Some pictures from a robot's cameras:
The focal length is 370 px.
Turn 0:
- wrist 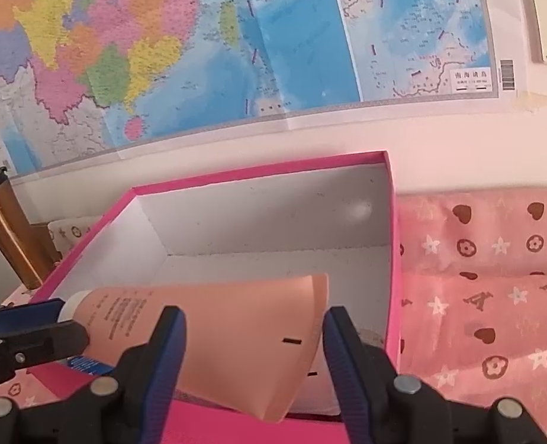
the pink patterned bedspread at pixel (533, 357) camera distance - 0.207 meters
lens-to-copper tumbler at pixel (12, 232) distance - 0.461 meters
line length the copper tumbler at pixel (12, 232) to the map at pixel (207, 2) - 0.443 meters
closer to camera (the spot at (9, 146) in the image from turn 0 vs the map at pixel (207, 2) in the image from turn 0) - The map at pixel (207, 2) in the image from turn 0
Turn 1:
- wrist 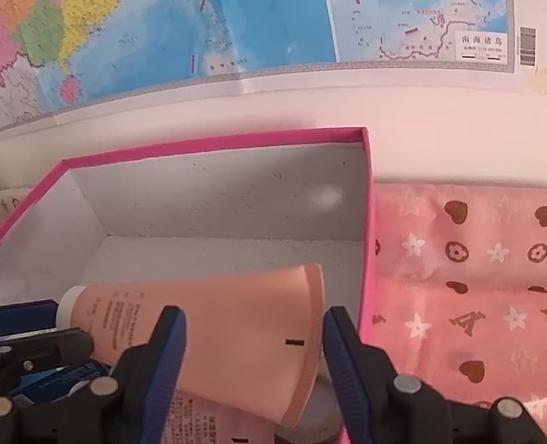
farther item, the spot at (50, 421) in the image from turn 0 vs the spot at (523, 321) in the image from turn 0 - The spot at (523, 321) in the image from turn 0
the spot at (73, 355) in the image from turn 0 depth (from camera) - 0.156 meters
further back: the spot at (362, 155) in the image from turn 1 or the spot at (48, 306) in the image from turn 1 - The spot at (362, 155) in the image from turn 1
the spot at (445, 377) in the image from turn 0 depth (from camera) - 0.228 meters
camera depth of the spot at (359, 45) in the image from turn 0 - 0.291 meters
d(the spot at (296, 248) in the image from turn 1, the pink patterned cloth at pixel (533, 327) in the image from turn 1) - 0.208 meters
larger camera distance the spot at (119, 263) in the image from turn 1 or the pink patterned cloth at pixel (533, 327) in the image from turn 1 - The spot at (119, 263) in the image from turn 1
